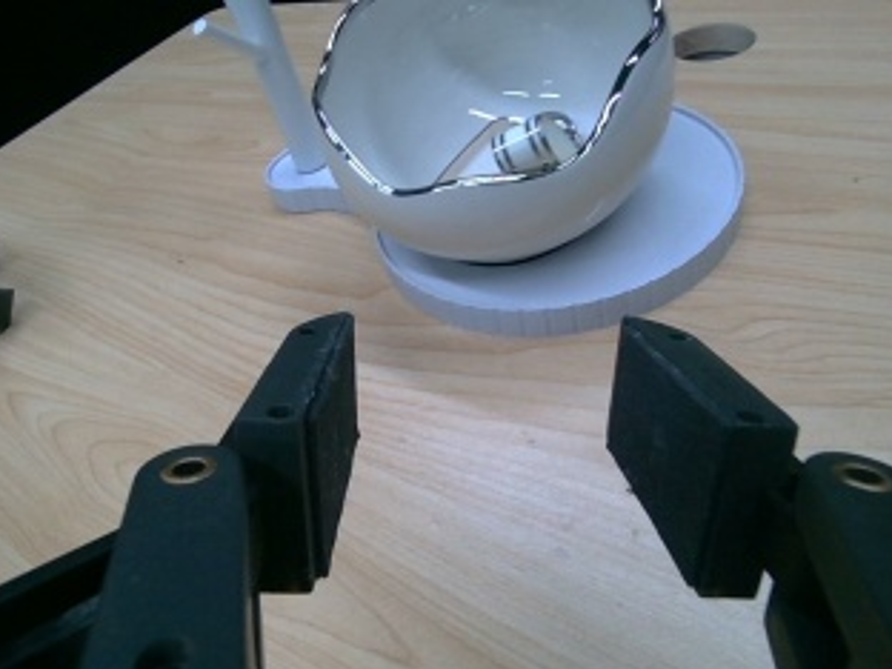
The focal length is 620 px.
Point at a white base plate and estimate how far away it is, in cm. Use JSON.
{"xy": [613, 275], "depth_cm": 23.9}
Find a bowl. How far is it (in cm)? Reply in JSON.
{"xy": [490, 101], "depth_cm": 28.4}
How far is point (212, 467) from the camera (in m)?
0.069
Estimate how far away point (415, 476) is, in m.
0.217
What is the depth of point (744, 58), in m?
0.350
